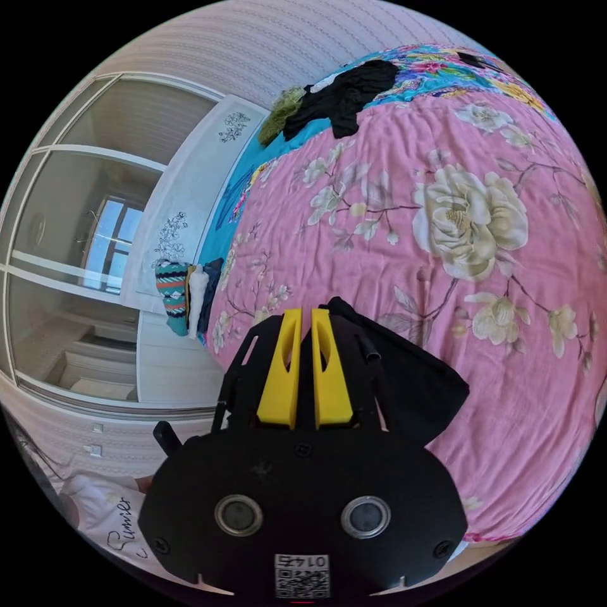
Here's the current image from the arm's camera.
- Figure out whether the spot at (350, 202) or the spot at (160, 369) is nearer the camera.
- The spot at (350, 202) is nearer.
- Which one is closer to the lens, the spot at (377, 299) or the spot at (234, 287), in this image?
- Should be the spot at (377, 299).
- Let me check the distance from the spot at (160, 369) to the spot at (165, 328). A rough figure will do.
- About 40 cm apart.
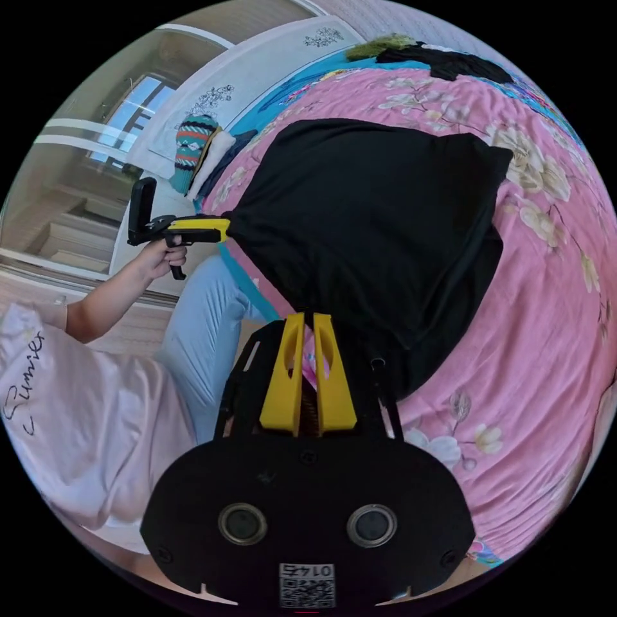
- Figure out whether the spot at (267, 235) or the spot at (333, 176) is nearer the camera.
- The spot at (333, 176) is nearer.
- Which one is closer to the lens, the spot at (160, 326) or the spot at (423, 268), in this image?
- Should be the spot at (423, 268).
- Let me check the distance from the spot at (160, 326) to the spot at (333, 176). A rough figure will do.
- About 178 cm apart.
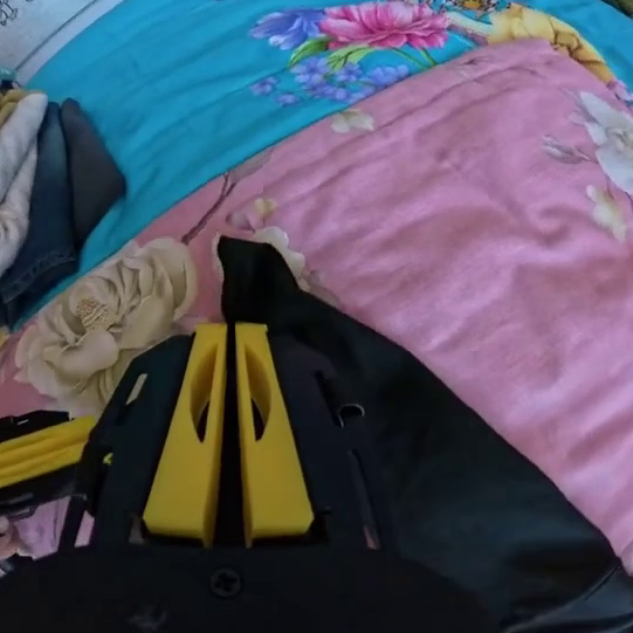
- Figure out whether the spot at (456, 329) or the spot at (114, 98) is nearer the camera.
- The spot at (456, 329) is nearer.
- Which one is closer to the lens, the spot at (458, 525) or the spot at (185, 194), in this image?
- Should be the spot at (458, 525).
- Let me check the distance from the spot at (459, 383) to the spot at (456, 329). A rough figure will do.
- About 3 cm apart.
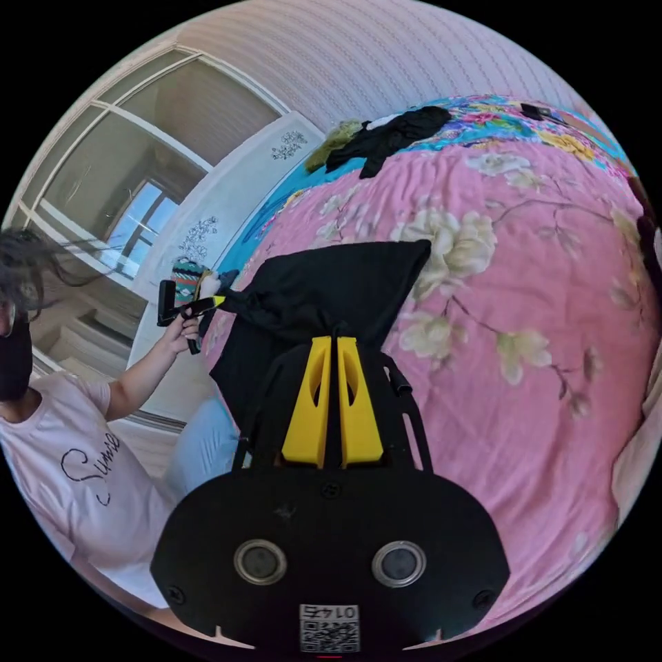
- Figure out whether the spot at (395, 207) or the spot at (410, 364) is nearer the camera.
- The spot at (410, 364) is nearer.
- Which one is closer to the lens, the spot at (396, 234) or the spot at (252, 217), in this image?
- Should be the spot at (396, 234).
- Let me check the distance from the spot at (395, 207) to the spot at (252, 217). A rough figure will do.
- About 136 cm apart.
